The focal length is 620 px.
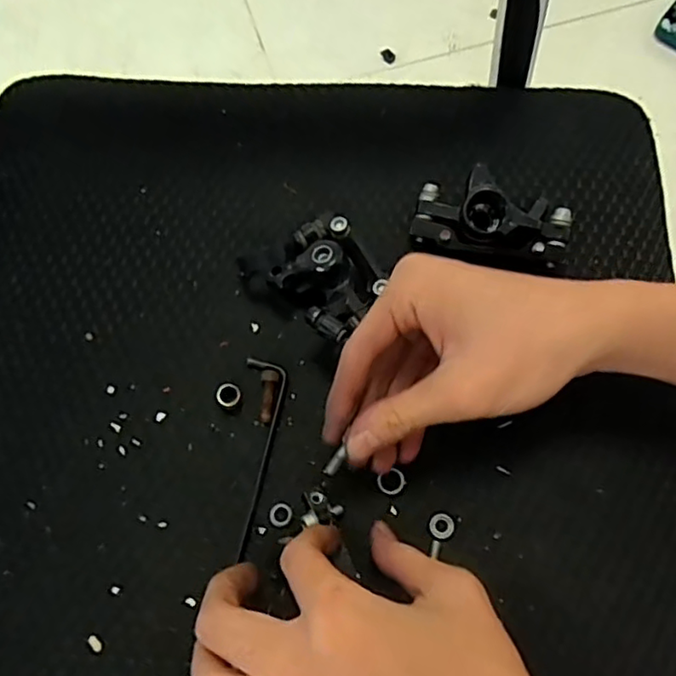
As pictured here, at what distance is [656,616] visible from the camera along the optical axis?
11.58 inches

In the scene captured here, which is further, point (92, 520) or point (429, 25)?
point (429, 25)

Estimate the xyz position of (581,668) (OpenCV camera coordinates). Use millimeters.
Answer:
(112, 153, 285)

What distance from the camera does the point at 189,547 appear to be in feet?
1.022

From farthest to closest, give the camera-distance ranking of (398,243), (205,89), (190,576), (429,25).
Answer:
(429,25)
(205,89)
(398,243)
(190,576)

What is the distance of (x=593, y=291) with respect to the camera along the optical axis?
0.260m

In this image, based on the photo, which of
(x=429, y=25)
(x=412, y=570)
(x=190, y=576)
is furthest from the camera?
(x=429, y=25)

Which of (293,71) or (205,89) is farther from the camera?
(293,71)

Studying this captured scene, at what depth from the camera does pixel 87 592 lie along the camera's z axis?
304 millimetres

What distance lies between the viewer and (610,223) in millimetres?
359

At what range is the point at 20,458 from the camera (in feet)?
1.078

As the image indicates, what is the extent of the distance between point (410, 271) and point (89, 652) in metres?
0.235

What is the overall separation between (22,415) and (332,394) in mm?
178

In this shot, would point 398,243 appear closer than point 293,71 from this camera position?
Yes

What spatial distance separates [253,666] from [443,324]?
0.154 metres

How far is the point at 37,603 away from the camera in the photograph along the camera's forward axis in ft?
0.994

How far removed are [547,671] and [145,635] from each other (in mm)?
190

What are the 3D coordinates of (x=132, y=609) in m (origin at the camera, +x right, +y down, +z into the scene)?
(-0.100, 0.132, 0.301)

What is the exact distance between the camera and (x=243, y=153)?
1.253 ft

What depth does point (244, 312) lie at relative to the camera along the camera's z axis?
353 mm

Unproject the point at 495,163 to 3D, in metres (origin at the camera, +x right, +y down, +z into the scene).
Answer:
(0.095, -0.105, 0.370)

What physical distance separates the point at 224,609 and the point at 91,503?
113 mm

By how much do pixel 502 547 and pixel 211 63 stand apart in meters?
0.865
